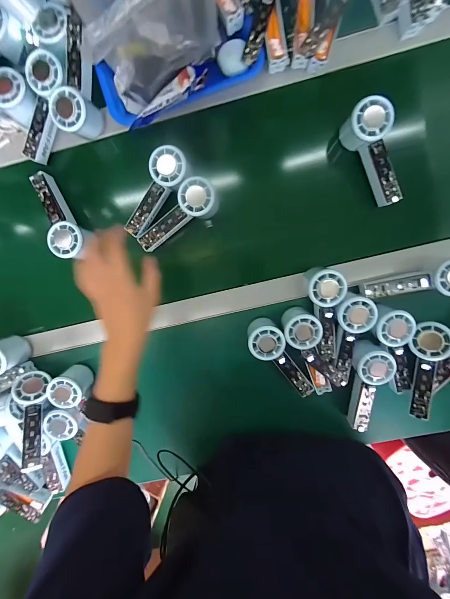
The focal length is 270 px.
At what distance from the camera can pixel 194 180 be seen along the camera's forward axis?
414 millimetres

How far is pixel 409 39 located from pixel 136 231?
0.511 metres

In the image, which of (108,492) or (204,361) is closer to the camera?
(108,492)

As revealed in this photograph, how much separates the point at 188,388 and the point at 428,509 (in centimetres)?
84.4

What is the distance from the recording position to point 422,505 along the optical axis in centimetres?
80.3

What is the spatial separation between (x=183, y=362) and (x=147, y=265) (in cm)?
25.7

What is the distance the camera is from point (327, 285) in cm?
41.0

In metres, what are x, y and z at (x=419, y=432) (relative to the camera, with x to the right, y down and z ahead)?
(0.383, 0.263, 0.531)

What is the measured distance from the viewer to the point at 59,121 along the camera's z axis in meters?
0.409

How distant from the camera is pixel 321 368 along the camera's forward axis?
44.6 cm

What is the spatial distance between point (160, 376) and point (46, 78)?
1.688 feet

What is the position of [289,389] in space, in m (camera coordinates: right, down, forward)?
(0.124, 0.171, 0.513)

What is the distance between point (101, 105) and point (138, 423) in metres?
0.550

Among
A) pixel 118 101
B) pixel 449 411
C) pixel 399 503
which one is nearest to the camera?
pixel 399 503

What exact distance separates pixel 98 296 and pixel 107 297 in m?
0.014

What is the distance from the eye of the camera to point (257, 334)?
429mm

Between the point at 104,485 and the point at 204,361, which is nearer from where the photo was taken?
the point at 104,485

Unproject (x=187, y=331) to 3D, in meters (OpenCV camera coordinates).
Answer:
(-0.078, 0.067, 0.557)

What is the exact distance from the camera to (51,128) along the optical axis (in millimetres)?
438

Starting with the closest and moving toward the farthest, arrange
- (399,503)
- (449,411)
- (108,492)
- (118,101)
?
(108,492) → (399,503) → (118,101) → (449,411)

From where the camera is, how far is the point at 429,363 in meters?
0.422

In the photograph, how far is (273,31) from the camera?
0.398 meters

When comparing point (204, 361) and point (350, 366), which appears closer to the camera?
point (350, 366)
